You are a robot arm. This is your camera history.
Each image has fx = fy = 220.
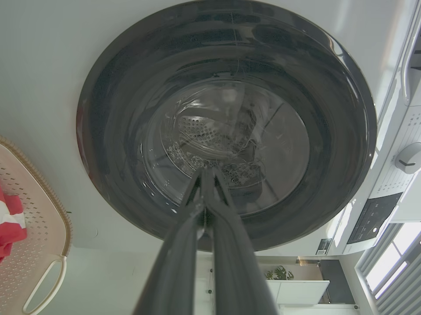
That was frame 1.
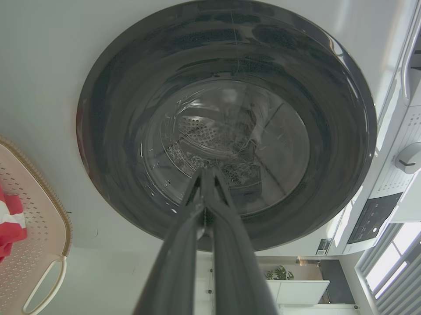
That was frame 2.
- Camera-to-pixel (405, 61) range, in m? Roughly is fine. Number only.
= 0.29
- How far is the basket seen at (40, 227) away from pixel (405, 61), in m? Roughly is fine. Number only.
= 0.68
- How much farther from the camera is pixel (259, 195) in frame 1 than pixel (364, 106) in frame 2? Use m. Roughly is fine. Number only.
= 0.17
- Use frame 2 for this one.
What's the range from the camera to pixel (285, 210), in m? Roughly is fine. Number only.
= 0.44
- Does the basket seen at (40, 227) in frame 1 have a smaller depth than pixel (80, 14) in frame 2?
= No
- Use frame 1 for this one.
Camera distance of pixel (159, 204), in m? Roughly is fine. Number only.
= 0.45
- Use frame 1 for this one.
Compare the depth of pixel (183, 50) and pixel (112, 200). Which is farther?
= pixel (112, 200)
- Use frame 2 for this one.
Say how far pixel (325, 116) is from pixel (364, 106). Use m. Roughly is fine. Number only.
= 0.05
